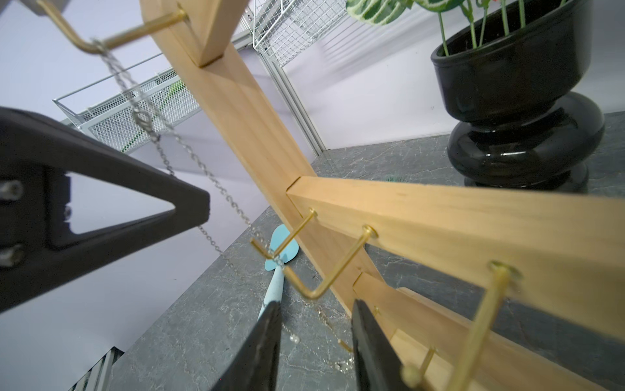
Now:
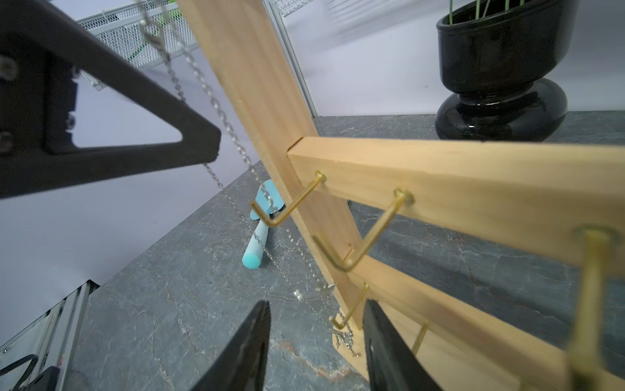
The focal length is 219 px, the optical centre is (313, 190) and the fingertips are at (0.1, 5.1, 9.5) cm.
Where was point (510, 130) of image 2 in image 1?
[536, 155]
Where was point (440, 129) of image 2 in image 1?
[454, 159]
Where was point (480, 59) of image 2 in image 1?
[485, 87]
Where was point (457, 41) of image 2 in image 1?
[456, 72]
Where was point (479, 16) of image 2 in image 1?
[477, 44]
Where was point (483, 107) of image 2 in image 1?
[499, 133]
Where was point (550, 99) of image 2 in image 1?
[580, 114]
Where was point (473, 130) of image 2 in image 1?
[492, 158]
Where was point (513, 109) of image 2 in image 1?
[537, 131]
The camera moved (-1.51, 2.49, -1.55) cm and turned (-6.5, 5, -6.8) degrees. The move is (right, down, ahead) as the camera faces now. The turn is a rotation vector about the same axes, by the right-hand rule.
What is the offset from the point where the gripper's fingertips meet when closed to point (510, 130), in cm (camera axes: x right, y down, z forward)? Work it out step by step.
In image 1: (536, 155)
Lens distortion: small
Without the rotation = (536, 155) rotated by (6.5, -5, 6.8) degrees = (507, 157)
Shift in y = 157 − 130 = 27 px
Pixels from centre = 157 − 190 = -33 px
Depth = (focal length × move down − pixels from centre × move ahead) ÷ shift = (219 × 2.49 − (-33) × (-1.55)) ÷ 27 = (545.31 − 51.15) ÷ 27 = 494.16 ÷ 27 = 18.3 cm
Right of the camera ≈ 16.5 cm
Down from the camera ≈ -4.7 cm
From the fingertips = (right, down, depth) − fingertips = (16.5, -4.7, 18.3) − (0.1, 5.1, 9.5) = (16.4, -9.8, 8.8) cm
Between the fingers? no
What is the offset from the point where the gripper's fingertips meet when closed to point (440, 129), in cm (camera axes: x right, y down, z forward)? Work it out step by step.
In image 1: (454, 159)
Lens distortion: small, but non-square pixels can throw off triangulation
Estimated depth ≈ 23.9 cm
Right of the camera ≈ 13.9 cm
Down from the camera ≈ -6.1 cm
From the fingertips = (right, down, depth) − fingertips = (13.9, -6.1, 23.9) − (0.1, 5.1, 9.5) = (13.8, -11.2, 14.4) cm
Between the fingers? no
